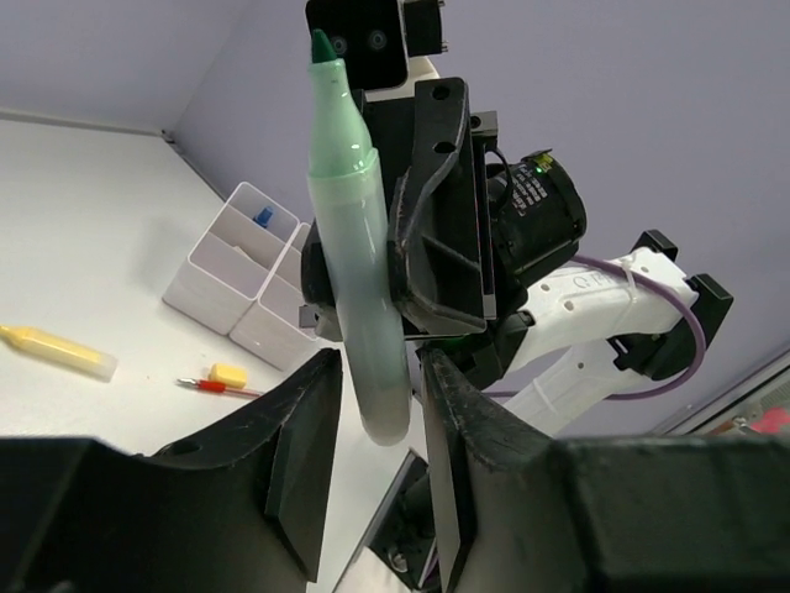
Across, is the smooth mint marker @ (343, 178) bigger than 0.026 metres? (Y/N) N
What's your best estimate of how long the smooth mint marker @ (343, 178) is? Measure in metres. It's 0.100 metres long.
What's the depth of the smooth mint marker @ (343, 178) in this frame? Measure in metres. 0.096 metres.
